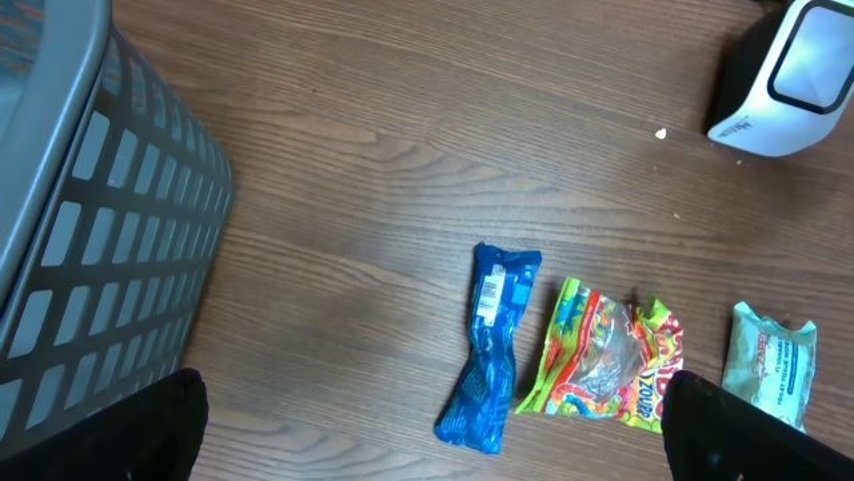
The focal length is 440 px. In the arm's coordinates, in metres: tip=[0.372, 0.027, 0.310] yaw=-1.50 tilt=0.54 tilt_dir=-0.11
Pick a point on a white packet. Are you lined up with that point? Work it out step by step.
White packet: pixel (769, 372)
Spot straight below the gripper: (391, 300)
Offset right in the image ≈ 0.345 m
Offset up in the image ≈ -0.062 m
Image right, in the arm's axes = (cos(yaw), sin(yaw)) = (cos(-1.50), sin(-1.50)) = (0.071, -0.997)
Image up, in the arm's axes = (-sin(yaw), cos(yaw)) = (0.997, 0.071)
Move = offset right × image right + offset up × image up = 0.345 × (0.071, -0.997) + (-0.062) × (0.997, 0.071) = (-0.037, -0.348) m
New position = tip + move = (0.372, 0.027) + (-0.037, -0.348) = (0.335, -0.321) m
Length of the move = √((-0.037)² + (-0.348)²) = 0.350 m
Lined up (within 0.02 m)? 0.350 ≥ 0.02, so no
